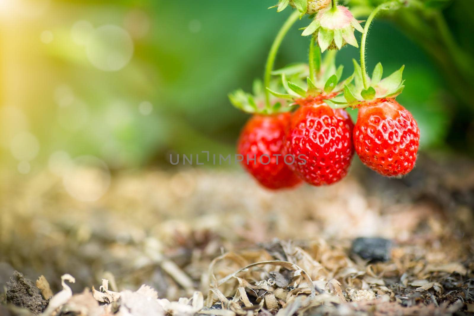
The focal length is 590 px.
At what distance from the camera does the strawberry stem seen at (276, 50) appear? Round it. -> 0.22 meters
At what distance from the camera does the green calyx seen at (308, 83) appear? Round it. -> 0.20 meters
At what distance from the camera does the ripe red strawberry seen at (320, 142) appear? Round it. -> 0.21 meters
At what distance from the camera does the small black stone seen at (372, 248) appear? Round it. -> 0.23 meters
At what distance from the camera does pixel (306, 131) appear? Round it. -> 0.21 meters
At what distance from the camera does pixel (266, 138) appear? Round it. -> 0.23 meters
